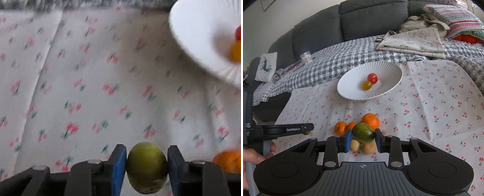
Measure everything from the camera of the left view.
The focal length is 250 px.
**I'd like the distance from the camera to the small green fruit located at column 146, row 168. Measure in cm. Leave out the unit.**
12.7

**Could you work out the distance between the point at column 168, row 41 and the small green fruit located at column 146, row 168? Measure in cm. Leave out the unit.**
22.9

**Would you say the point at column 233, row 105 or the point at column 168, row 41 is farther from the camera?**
point at column 168, row 41

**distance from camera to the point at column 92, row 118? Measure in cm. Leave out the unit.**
25.1

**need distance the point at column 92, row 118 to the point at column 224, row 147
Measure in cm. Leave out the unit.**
13.4

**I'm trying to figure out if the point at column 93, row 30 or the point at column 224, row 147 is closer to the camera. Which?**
point at column 224, row 147

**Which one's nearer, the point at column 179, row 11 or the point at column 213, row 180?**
point at column 213, row 180

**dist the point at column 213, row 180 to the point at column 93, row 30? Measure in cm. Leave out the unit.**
29.5

